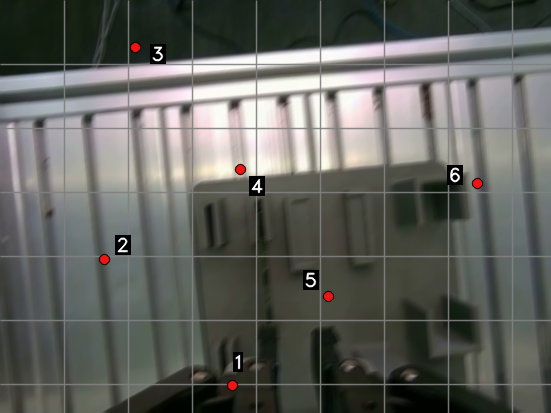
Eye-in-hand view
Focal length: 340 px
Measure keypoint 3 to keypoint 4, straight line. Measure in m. Approximately 1.054 meters
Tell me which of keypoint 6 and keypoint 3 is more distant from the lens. Keypoint 3
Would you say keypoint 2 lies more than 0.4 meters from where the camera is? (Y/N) N
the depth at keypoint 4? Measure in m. Approximately 0.280 meters
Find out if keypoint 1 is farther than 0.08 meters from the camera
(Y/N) Y
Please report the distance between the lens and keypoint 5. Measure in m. Approximately 0.269 meters
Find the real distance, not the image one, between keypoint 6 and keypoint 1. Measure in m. Approximately 0.267 meters
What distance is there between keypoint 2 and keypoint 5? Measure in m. Approximately 0.182 meters
